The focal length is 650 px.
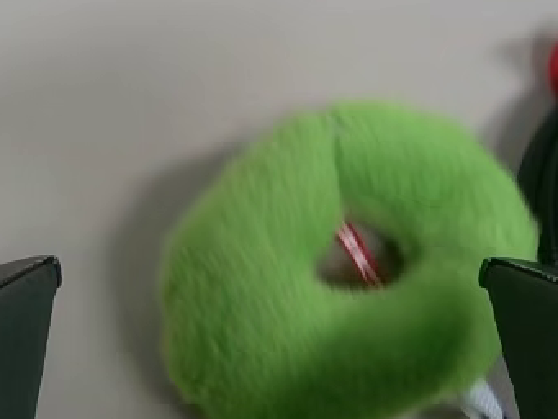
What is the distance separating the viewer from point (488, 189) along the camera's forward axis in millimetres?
119

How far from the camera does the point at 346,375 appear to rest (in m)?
0.10

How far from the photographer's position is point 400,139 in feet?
0.39

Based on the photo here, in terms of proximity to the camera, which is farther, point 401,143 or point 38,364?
point 401,143

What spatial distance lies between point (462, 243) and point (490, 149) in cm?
4.3

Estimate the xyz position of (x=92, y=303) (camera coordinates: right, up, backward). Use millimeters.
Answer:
(-33, -17, -113)

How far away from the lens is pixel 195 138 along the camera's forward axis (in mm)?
137

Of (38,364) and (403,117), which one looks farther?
(403,117)

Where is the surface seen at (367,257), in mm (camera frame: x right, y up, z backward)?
(16, -9, -122)

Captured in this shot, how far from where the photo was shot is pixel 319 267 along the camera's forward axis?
0.12 metres

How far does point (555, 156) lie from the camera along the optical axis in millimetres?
143

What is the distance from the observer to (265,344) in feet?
0.33

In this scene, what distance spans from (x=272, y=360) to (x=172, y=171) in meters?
0.05

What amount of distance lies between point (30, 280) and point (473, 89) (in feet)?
0.38

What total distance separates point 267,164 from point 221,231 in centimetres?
1.5

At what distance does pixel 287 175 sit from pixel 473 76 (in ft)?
0.23

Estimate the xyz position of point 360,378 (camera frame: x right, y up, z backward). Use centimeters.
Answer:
(1.3, -2.6, -10.1)

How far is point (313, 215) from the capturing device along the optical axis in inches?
4.41

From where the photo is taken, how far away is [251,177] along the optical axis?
0.365 ft

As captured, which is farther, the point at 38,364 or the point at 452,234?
the point at 452,234

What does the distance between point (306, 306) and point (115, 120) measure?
0.06 m
